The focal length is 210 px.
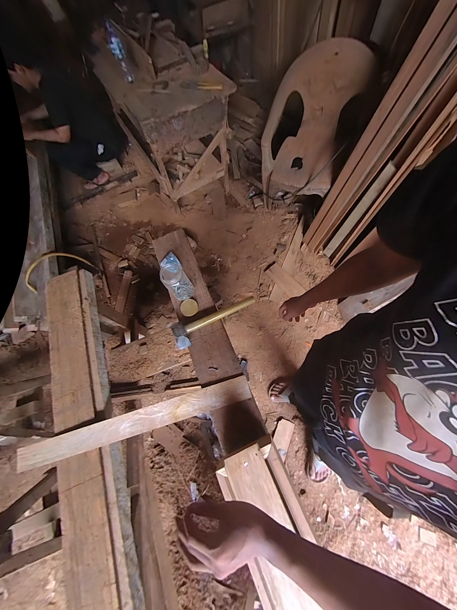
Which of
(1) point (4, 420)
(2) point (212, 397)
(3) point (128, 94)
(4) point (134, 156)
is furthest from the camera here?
(4) point (134, 156)

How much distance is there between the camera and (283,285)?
1.50 m

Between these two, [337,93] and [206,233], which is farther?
[206,233]

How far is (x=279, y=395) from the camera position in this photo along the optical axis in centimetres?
126.3

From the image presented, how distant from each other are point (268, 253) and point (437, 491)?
150.5 cm

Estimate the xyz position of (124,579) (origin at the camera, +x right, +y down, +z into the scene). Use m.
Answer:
(-0.269, 0.708, 0.541)

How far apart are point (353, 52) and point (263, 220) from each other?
916mm

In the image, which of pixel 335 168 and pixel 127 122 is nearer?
pixel 335 168

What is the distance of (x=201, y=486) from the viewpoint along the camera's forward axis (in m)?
1.15

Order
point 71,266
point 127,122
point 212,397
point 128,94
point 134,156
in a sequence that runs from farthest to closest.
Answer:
point 134,156
point 127,122
point 71,266
point 128,94
point 212,397

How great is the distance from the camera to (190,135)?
1250 millimetres

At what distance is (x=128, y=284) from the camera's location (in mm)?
1532

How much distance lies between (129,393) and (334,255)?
1505 mm

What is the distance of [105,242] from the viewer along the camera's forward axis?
167.5 cm

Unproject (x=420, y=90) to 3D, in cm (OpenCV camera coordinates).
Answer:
(74.4, -82.7, 81.0)

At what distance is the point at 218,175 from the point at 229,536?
73.88 inches

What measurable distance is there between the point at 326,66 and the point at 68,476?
2.03 metres

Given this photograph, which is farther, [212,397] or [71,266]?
[71,266]

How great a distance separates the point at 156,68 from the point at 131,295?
1.31 meters

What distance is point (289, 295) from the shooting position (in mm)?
1469

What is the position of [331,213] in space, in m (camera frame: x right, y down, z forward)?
(0.662, -0.583, 1.342)

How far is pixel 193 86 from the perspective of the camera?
3.628 feet

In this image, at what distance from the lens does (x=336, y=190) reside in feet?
4.04
